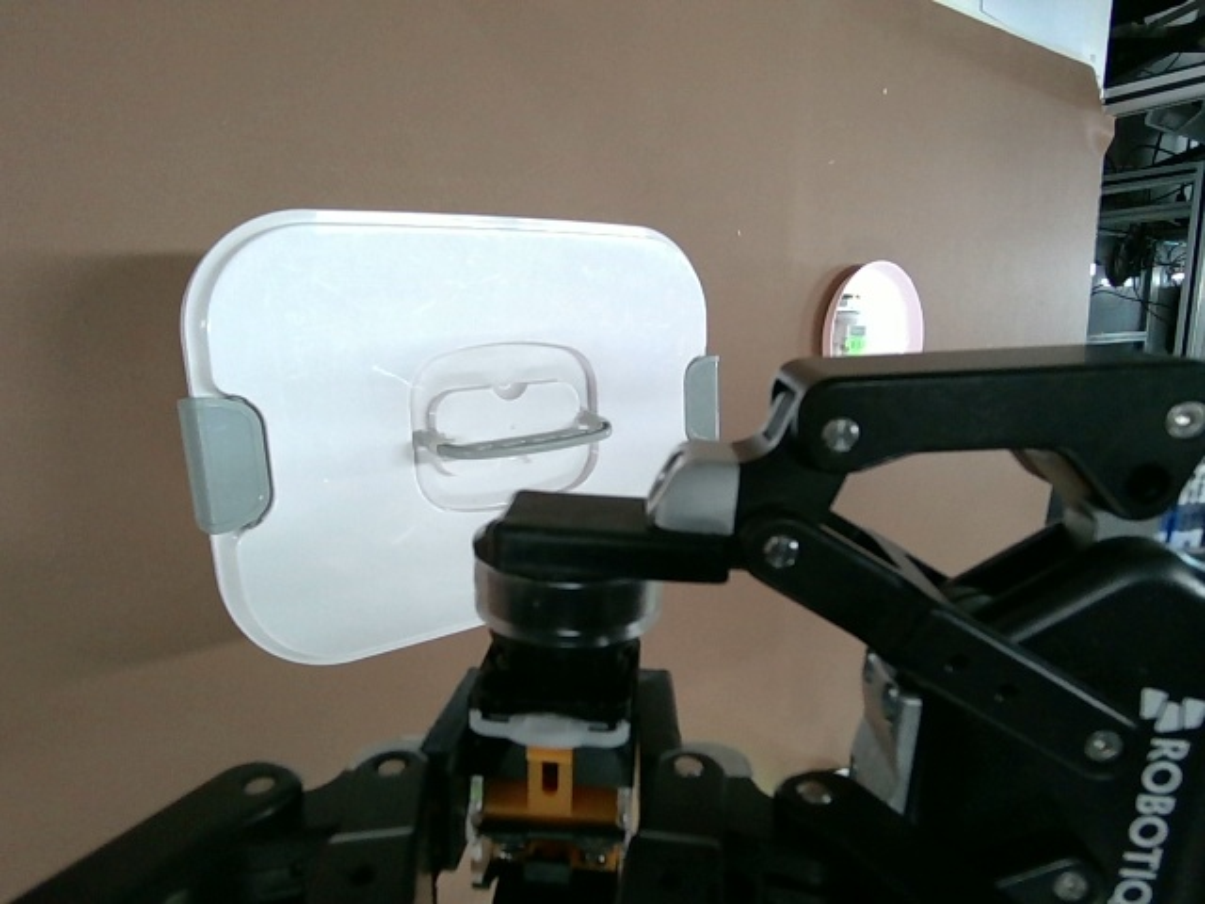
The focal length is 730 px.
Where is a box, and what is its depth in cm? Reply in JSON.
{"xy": [339, 360], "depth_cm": 36.9}
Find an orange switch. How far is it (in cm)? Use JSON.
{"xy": [550, 761], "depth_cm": 12.8}
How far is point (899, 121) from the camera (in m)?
0.86
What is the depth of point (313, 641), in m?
0.38
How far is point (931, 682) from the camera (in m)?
0.11
